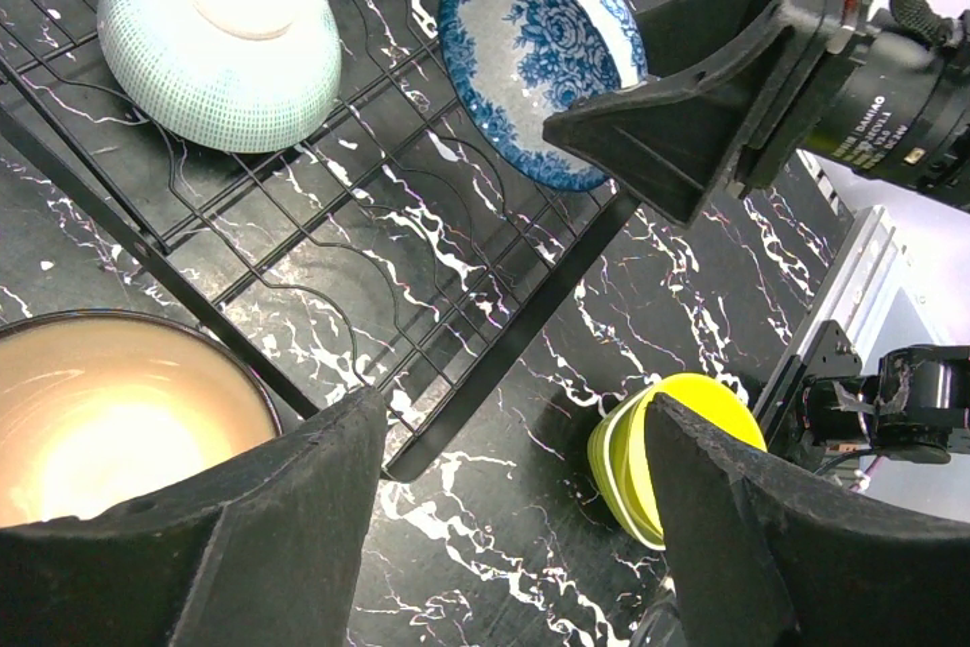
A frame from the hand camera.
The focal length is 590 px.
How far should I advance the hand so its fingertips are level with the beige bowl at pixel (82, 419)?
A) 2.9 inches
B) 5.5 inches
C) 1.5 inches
C)
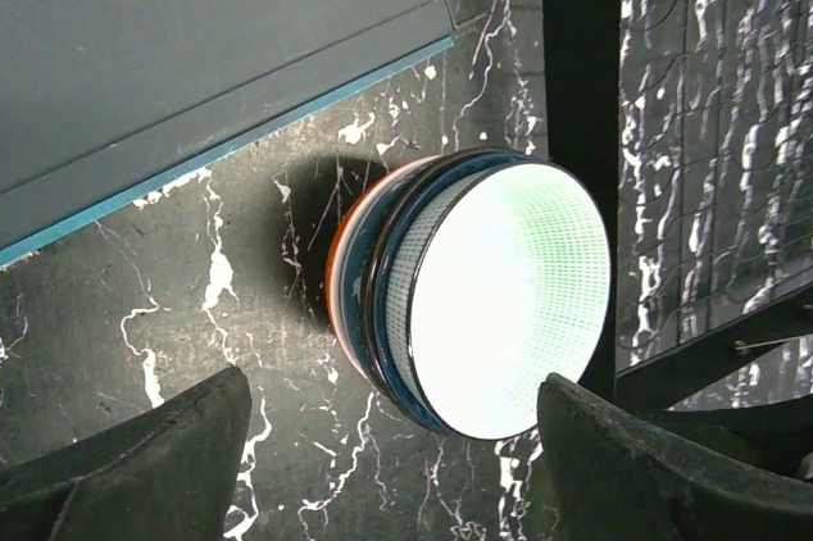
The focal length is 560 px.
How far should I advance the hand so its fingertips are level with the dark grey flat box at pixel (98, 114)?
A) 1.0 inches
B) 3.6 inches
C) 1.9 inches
B)
